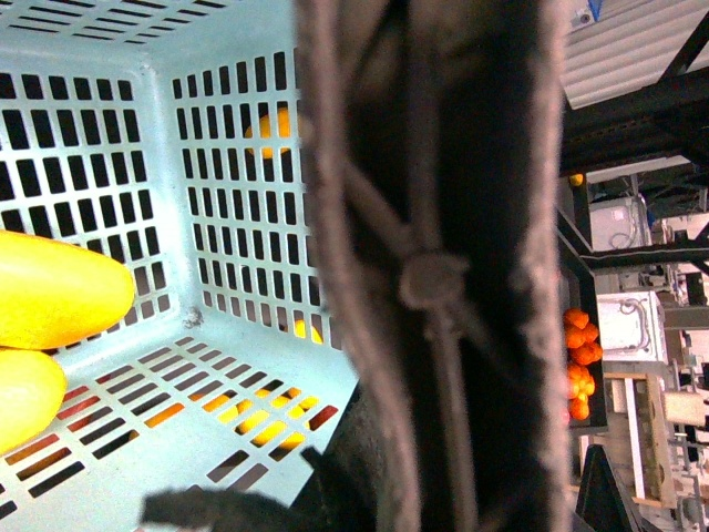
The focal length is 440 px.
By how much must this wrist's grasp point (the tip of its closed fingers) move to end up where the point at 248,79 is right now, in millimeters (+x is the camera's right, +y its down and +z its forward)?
(-72, -138, 163)

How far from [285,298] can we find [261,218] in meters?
0.06

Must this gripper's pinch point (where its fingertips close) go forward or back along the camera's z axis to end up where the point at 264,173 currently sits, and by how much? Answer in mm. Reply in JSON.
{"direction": "forward", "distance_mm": 184}

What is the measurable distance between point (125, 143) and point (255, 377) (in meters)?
0.18

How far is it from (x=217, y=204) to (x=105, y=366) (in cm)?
13.6

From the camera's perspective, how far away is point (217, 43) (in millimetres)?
259

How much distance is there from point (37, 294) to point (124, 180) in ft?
0.35

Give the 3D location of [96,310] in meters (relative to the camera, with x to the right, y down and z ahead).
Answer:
(-0.149, 0.022, 0.254)

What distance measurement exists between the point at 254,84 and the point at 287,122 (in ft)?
0.10

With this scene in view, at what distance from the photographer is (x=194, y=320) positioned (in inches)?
13.81

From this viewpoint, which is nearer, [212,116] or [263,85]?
[263,85]

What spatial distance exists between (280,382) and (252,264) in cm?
8.7

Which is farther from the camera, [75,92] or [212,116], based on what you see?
[212,116]

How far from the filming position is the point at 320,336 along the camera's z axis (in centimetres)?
31.2

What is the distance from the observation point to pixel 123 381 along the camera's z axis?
295 mm

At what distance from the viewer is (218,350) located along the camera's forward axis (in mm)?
329

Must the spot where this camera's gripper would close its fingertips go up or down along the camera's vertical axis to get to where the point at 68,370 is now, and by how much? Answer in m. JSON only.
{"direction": "down", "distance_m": 0.043}

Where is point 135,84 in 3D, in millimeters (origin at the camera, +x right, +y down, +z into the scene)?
(-145, -125, 291)

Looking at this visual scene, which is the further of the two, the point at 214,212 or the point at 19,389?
the point at 214,212

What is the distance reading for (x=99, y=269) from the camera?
0.826 ft

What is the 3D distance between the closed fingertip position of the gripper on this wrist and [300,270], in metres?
0.20

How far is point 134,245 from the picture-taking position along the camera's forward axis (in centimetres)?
31.4

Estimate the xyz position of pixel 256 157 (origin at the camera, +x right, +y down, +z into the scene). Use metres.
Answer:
(-0.063, -0.074, 0.286)

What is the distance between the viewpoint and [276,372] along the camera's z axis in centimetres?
29.8

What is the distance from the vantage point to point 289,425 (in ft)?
0.84
